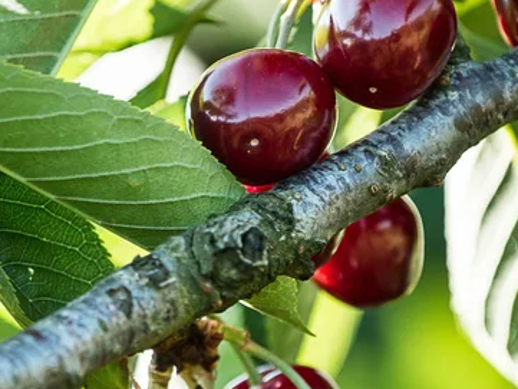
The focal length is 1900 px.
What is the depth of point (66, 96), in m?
0.28
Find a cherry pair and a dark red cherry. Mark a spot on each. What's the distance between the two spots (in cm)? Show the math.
Cherry pair: at (350, 59), depth ≈ 30.8 cm
Dark red cherry: at (263, 114), depth ≈ 30.0 cm
Offset across the image ≈ 1.7 cm
Depth offset = 30.8 − 30.0 = 0.8 cm
Straight-line distance = √(offset across the image² + depth offset²) = √(1.7² + 0.8²) = 1.9 cm
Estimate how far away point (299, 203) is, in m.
0.28
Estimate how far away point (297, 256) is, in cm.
27.9
